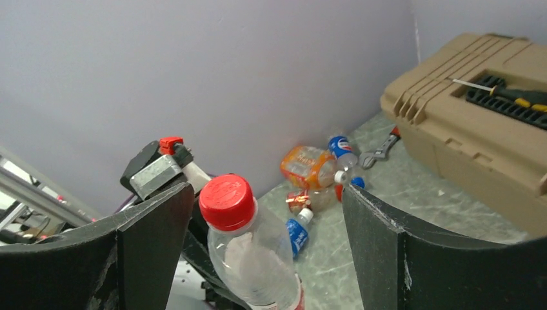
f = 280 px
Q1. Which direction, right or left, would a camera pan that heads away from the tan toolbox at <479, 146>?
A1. left

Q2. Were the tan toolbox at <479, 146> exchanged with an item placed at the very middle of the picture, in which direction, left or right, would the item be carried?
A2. right

